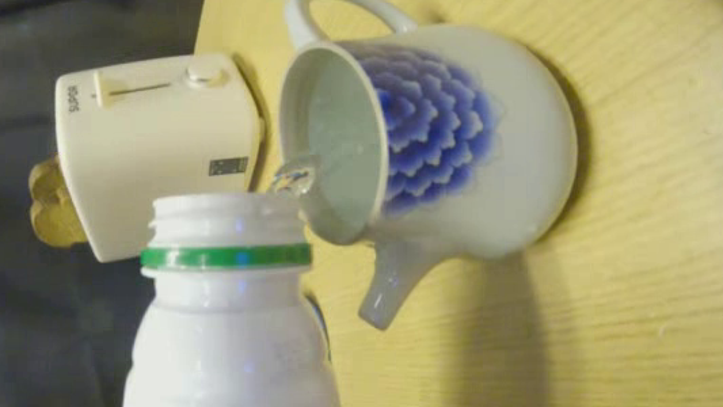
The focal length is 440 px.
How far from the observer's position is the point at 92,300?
41.1cm

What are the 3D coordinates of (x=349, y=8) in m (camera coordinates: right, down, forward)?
(0.003, -0.139, 0.251)

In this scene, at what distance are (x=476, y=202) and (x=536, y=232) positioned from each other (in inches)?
1.19

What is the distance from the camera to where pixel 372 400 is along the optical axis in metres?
0.26

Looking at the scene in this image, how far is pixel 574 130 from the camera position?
13.6cm

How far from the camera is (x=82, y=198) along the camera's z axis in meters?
0.31

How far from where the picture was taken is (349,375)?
28.6cm

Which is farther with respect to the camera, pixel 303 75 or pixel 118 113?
pixel 118 113

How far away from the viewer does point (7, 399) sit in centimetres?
30.7

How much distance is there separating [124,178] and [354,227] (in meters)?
0.27

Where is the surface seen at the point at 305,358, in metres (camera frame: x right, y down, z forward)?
(-0.011, 0.038, 0.090)

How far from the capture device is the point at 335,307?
0.30m

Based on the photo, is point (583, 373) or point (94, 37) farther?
point (94, 37)

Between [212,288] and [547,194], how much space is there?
0.11 metres

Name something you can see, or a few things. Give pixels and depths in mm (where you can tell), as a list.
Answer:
- teapot (440,133): 120 mm
- wooden table (657,350)
- little water (292,170)
- cream toaster (155,147): 317 mm

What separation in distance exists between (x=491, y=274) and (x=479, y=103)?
0.09 m

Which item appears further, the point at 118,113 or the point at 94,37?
the point at 94,37

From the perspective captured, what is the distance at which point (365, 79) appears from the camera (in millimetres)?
118
